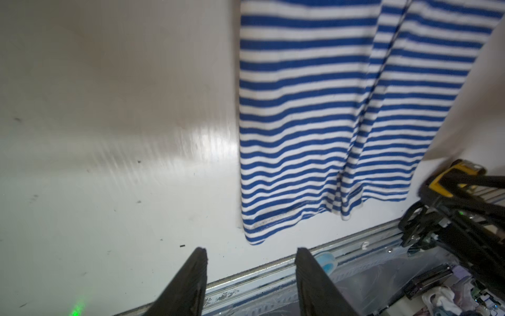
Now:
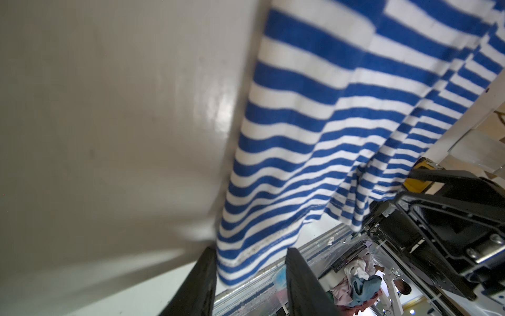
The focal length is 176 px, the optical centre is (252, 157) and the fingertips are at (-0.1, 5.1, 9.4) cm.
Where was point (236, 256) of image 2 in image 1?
[252, 223]
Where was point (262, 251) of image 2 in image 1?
[269, 225]
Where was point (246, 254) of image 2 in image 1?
[258, 224]
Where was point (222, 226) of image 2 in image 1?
[240, 207]
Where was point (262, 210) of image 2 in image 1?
[265, 200]
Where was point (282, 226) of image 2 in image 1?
[282, 212]
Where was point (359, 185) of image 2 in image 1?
[341, 186]
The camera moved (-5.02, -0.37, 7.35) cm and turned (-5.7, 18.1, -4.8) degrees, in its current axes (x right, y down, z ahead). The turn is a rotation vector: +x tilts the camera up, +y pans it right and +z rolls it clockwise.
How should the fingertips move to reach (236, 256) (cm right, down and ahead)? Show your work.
In image 1: (252, 223)
Lens distortion: small
Without the rotation = (252, 223) rotated by (5.7, -18.1, 4.8) degrees = (190, 204)
Parallax in y = 204 - 256 = -52 px
Pixels from centre = 204 - 157 = 47 px
Depth = (focal length * move down - pixels from centre * move ahead) / parallax = (176 * (-0.37) - 47 * 7.35) / (-52) = (-65.12 - 345.45) / (-52) = -410.57 / (-52) = 7.9 cm
Right of the camera ≈ -0.7 cm
Down from the camera ≈ 4.1 cm
From the fingertips = (right, down, depth) - fingertips = (-0.7, 4.1, 7.9) - (-0.1, 5.1, 9.4) = (-0.6, -1.0, -1.5) cm
If I closed now, would that point be between the fingertips? maybe
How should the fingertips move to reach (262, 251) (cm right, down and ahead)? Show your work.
In image 1: (269, 225)
Lens distortion: small
Without the rotation = (269, 225) rotated by (5.7, -18.1, 4.8) degrees = (208, 206)
Parallax in x = 208 - 262 = -54 px
Pixels from centre = 208 - 252 = -44 px
Depth = (focal length * move right - pixels from centre * move ahead) / parallax = (176 * (-5.02) - (-44) * 7.35) / (-54) = (-883.52 - (-323.4)) / (-54) = -560.12 / (-54) = 10.4 cm
Right of the camera ≈ 0.6 cm
Down from the camera ≈ 5.2 cm
From the fingertips = (right, down, depth) - fingertips = (0.6, 5.2, 10.4) - (-0.1, 5.1, 9.4) = (0.7, 0.1, 1.0) cm
If I closed now, would that point be between the fingertips? maybe
